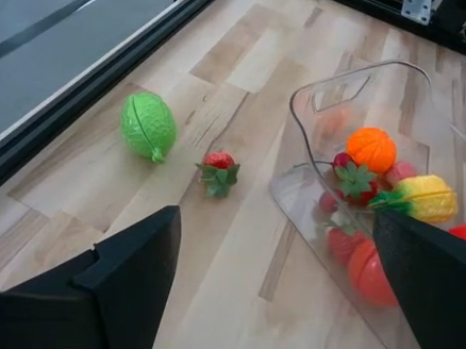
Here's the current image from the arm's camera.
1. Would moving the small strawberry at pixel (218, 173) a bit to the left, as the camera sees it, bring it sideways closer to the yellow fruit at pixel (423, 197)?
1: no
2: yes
1
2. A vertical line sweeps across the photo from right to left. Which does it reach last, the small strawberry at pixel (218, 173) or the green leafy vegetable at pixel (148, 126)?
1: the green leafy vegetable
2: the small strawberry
1
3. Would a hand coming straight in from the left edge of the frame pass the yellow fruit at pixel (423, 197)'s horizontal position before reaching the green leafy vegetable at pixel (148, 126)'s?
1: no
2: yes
1
